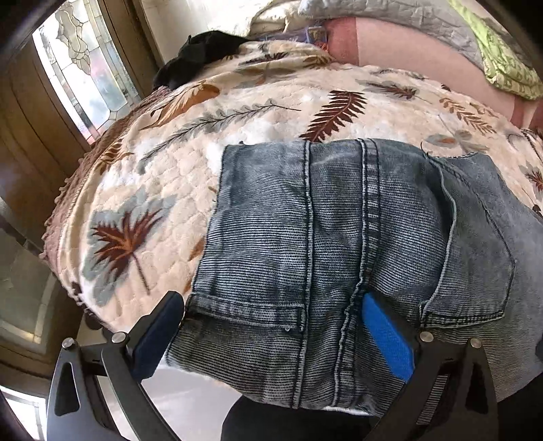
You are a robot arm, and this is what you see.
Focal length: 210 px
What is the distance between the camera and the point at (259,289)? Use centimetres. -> 10.0 centimetres
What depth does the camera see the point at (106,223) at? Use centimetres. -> 18.9 centimetres
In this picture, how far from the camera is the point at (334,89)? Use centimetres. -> 28.2 centimetres
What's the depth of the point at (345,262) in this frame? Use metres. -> 0.096 metres
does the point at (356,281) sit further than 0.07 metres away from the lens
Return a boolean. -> true
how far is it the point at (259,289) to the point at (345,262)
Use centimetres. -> 4.4 centimetres
